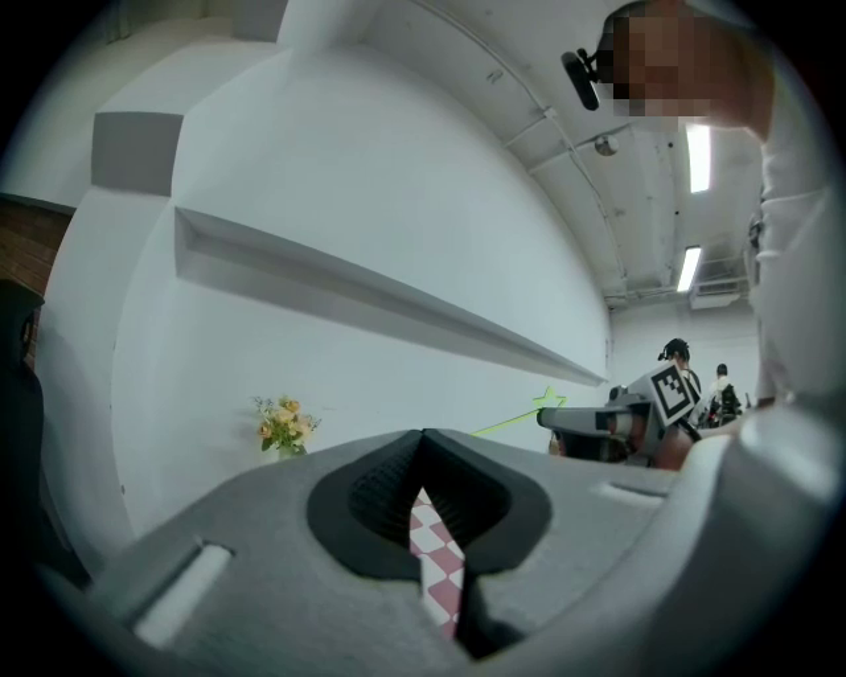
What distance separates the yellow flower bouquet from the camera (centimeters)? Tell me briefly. The z-distance from the camera to the yellow flower bouquet is 38.7 centimetres.
